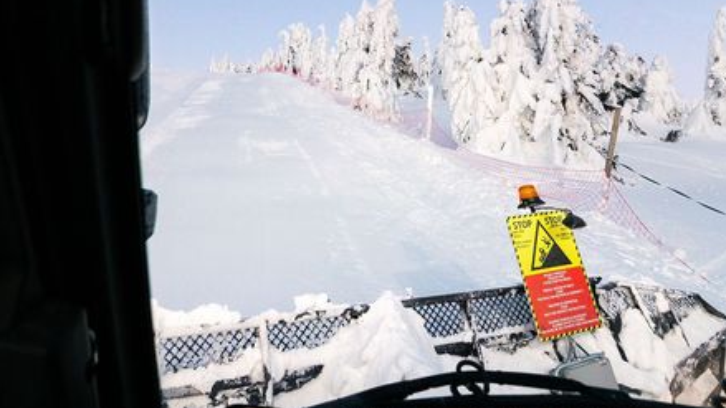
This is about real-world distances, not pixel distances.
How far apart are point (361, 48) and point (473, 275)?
40.7m

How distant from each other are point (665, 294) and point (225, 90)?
46.0 m

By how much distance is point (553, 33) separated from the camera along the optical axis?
28.9 meters

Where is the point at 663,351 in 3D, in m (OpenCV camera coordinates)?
(2.70, 1.32, 5.35)

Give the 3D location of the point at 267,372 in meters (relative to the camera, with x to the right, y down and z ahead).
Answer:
(-0.89, 1.53, 4.86)

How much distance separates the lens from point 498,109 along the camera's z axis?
105 ft

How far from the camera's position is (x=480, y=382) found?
186 cm

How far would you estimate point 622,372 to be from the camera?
4314mm

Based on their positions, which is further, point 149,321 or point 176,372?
point 176,372

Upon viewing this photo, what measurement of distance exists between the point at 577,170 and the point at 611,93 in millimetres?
10404

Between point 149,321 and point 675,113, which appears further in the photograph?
point 675,113

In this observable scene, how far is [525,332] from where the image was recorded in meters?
5.86

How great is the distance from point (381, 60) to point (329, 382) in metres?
43.3

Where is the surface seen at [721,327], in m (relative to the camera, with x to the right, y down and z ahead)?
(3.50, 1.20, 5.86)

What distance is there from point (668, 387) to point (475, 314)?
1967mm

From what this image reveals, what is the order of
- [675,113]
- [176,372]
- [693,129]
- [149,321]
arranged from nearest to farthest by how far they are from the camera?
[149,321]
[176,372]
[693,129]
[675,113]

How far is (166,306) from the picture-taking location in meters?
9.08

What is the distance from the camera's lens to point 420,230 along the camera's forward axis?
1442 centimetres

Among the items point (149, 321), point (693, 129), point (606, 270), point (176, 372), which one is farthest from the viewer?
point (693, 129)

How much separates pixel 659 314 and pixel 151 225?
5.91 metres

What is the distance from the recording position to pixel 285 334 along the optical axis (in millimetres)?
5043

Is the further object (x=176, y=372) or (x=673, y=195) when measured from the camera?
(x=673, y=195)

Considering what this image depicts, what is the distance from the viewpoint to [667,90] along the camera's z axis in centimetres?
6313
